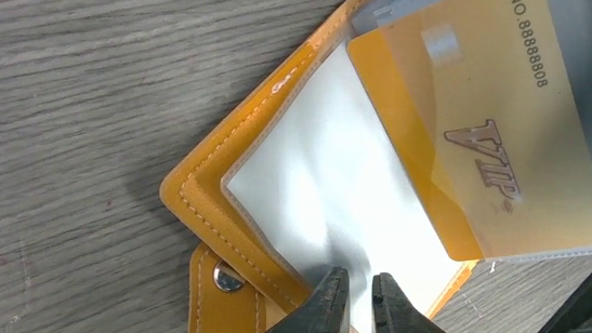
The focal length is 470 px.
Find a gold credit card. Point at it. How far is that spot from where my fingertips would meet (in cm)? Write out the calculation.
Where the fingertips would meet: at (357, 280), depth ~ 14.9 cm
Gold credit card: at (459, 67), depth ~ 12.4 cm
Ahead = object depth - fingertip depth = 12.4 - 14.9 = -2.5 cm
Right of the fingertips ~ 2.7 cm
Down from the fingertips ~ -5.9 cm
Total distance = sqrt(ahead**2 + right**2 + down**2) = sqrt((-2.5)**2 + 2.7**2 + (-5.9)**2) = 7.0 cm
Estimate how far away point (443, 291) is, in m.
0.172
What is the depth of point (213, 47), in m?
0.124
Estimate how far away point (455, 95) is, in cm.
12.9
